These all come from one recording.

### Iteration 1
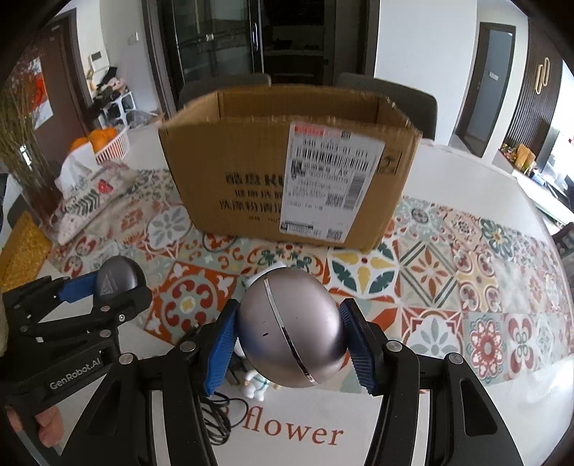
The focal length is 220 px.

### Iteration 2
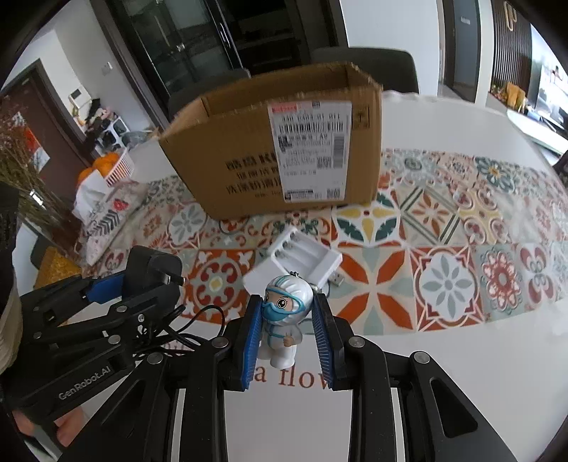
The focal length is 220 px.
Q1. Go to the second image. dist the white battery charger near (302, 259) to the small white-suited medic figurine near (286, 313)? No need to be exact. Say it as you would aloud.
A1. fourteen centimetres

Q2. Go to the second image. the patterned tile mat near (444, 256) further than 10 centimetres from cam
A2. yep


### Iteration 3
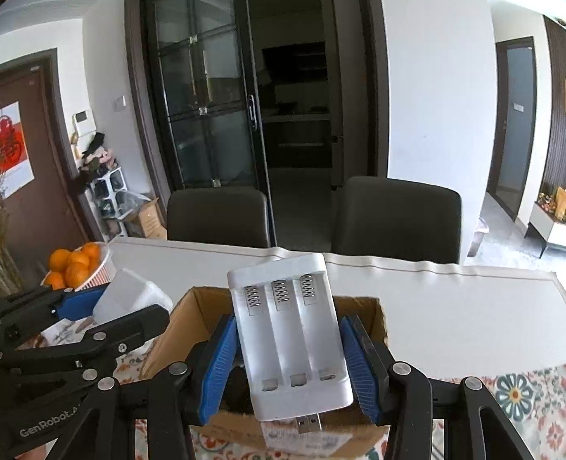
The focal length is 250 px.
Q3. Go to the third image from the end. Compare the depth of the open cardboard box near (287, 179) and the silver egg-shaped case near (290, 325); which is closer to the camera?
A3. the silver egg-shaped case

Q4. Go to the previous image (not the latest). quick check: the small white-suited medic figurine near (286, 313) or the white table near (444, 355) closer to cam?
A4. the small white-suited medic figurine

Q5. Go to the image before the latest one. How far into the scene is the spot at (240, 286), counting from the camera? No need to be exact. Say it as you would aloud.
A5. twenty-five centimetres

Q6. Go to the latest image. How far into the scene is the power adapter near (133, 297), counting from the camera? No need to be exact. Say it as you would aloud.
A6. thirteen centimetres

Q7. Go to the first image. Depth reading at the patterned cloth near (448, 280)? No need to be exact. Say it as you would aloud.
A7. twenty-three centimetres

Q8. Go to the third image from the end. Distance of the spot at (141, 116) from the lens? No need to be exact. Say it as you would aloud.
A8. one hundred twenty-six centimetres

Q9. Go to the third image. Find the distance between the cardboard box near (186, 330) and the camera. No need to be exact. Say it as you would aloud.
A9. twenty-nine centimetres

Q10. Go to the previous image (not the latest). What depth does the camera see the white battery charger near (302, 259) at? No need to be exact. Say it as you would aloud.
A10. twenty-four centimetres

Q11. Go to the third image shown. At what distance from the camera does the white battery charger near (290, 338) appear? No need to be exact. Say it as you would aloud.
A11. eleven centimetres

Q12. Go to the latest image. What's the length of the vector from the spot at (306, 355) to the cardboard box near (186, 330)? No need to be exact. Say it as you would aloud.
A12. twenty-four centimetres

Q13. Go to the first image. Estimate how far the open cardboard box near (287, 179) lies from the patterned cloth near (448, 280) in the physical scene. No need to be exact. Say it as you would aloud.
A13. twenty-four centimetres

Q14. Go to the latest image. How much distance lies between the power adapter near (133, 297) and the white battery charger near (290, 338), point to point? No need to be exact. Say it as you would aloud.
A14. nine centimetres

